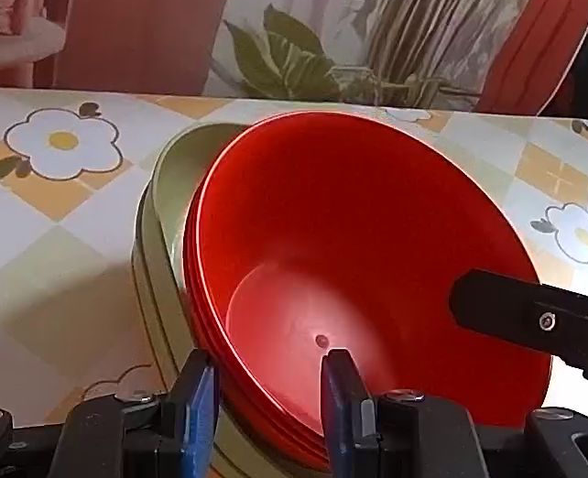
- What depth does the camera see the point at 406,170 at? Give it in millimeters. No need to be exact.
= 219
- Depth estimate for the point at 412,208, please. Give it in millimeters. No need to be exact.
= 223
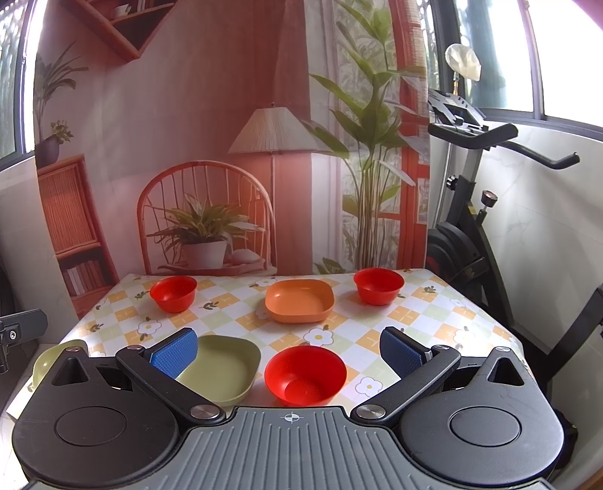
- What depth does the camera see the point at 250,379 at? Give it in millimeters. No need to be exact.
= 432
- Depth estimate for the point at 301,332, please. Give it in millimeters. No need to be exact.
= 547
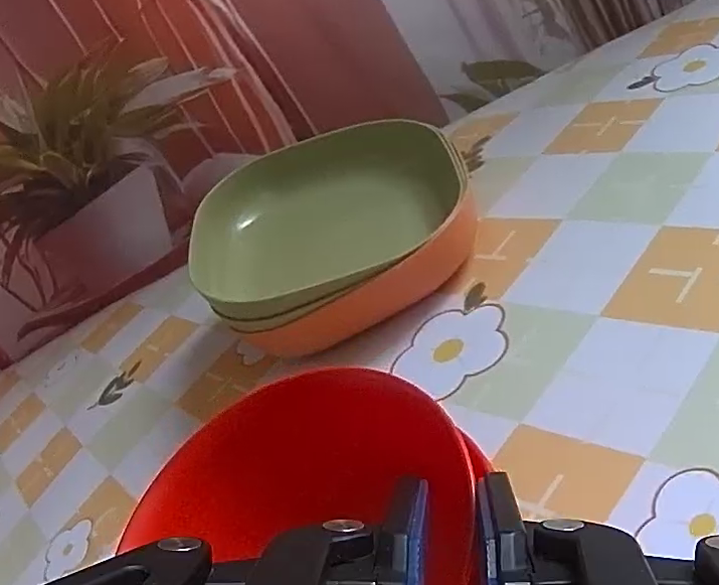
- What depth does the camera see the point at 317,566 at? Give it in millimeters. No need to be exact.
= 88
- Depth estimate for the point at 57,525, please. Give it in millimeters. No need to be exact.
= 404
